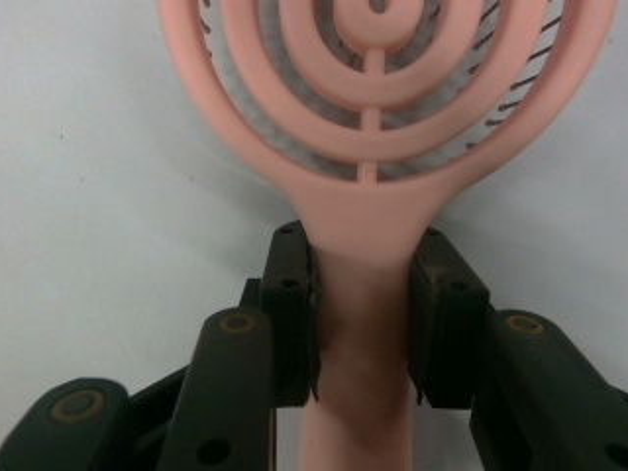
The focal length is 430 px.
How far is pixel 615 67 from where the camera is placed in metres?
0.104

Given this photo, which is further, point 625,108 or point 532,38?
point 625,108

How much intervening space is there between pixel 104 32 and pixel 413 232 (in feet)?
0.272

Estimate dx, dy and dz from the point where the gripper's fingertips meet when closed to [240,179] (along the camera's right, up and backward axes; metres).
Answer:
(-0.026, 0.020, 0.009)

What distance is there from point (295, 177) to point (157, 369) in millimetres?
70

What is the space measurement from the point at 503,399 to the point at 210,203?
74 mm

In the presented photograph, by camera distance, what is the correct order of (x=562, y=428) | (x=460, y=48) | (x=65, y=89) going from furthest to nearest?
1. (x=65, y=89)
2. (x=460, y=48)
3. (x=562, y=428)

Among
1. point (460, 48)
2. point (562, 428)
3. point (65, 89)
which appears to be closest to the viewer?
point (562, 428)

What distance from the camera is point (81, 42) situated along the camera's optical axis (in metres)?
0.097

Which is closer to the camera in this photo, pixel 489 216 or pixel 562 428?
pixel 562 428

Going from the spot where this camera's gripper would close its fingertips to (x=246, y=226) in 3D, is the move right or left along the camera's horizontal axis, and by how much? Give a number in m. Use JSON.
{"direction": "left", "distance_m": 0.025}

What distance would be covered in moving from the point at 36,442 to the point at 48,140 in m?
0.075

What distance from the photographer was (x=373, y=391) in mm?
77

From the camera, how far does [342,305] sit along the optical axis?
0.075m

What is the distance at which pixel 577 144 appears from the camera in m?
0.106

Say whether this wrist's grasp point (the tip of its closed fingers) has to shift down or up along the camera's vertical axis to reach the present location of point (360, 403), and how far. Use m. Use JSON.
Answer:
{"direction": "down", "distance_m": 0.024}

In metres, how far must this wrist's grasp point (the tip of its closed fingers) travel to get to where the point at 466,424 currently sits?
0.055

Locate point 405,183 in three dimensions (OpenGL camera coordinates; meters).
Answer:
(0.015, 0.009, -0.071)

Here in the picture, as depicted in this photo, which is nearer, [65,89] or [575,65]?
[575,65]

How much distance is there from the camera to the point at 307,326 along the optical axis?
66 mm

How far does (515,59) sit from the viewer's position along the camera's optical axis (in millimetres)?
66

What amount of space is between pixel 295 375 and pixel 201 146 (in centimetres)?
6.0

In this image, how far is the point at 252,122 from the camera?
0.085 metres

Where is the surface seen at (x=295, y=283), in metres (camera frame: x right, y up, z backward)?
(-0.003, -0.007, -0.066)

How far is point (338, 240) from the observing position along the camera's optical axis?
7.2 centimetres

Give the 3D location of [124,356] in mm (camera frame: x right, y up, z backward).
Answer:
(-48, -31, -108)
